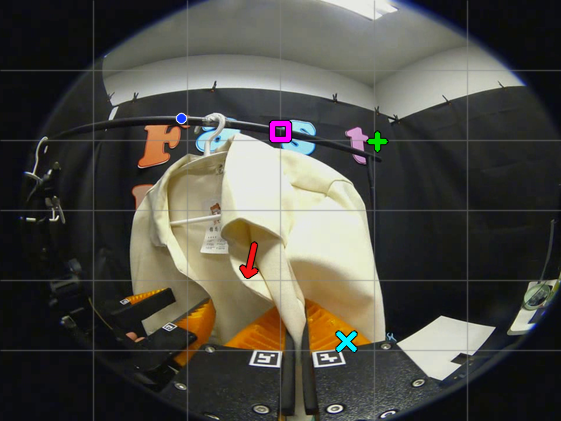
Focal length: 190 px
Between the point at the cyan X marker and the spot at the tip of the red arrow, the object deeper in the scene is the spot at the tip of the red arrow.
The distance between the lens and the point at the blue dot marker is 243 millimetres.
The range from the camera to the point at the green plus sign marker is 1065 millimetres.
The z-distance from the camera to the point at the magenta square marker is 323 millimetres.
